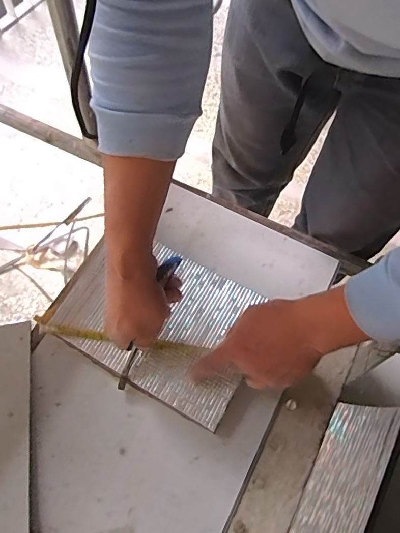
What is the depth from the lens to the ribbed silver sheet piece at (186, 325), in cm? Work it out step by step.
Opposite edges: (73, 283), (240, 381)
Real size parallel to the image plane ≈ 25.7 cm
Size in pixels = √((240 − 73)² + (381 − 283)²) = 194 px
Focal length ≈ 410 px
Depth = focal length × real size ÷ size in pixels = 410 × 25.7 ÷ 194 = 54.3 cm
